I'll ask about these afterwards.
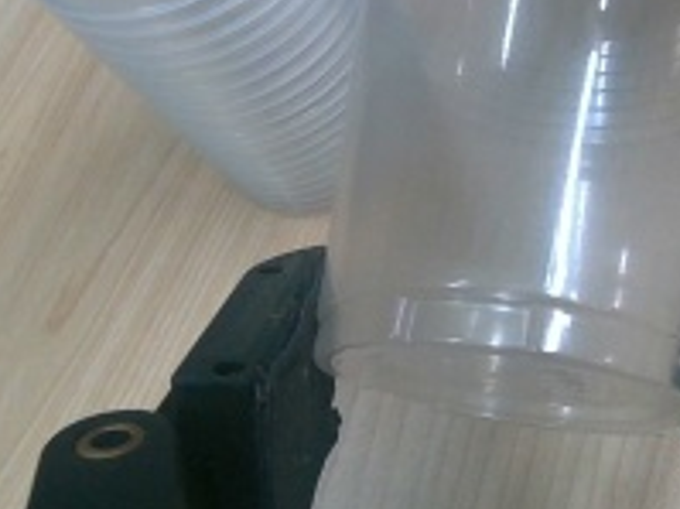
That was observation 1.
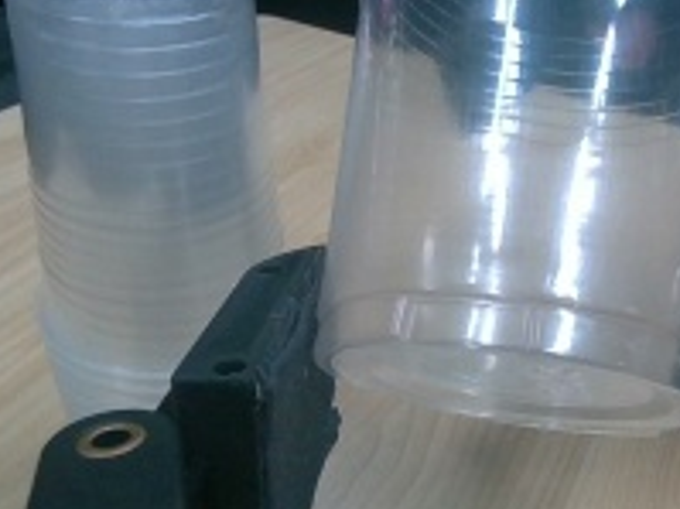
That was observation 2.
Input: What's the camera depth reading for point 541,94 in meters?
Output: 0.075 meters
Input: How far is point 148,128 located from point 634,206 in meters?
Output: 0.117 meters
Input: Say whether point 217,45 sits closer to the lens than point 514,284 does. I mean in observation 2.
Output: no
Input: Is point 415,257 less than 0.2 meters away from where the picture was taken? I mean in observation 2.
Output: yes
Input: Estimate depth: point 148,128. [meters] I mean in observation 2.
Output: 0.165 meters
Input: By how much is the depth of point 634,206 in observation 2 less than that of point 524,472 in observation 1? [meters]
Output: 0.105 meters
